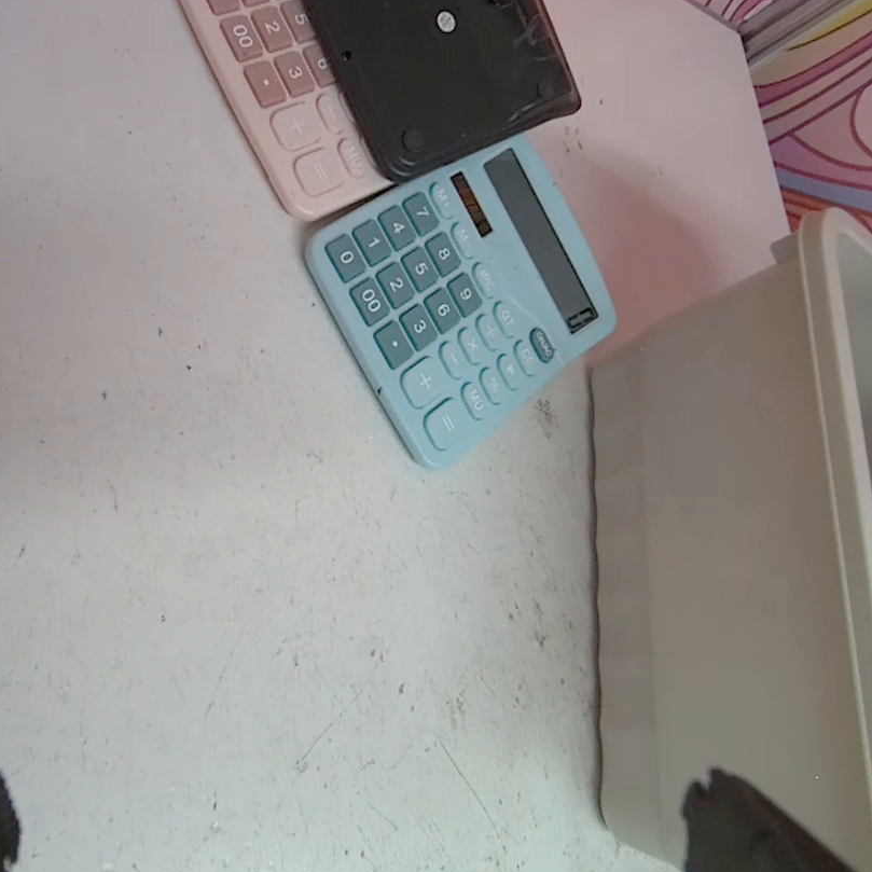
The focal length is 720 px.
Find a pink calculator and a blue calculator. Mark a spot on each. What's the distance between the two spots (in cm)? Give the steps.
Pink calculator: at (241, 3), depth ~ 33.3 cm
Blue calculator: at (457, 277), depth ~ 35.6 cm
Offset in the image plane ~ 15.4 cm
Depth offset = 35.6 - 33.3 = 2.3 cm
Total distance = sqrt(offset in the image plane**2 + depth offset**2) = sqrt(15.4**2 + 2.3**2) = 15.6 cm
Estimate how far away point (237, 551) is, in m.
0.28
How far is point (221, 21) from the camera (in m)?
0.33
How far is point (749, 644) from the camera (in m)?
0.31
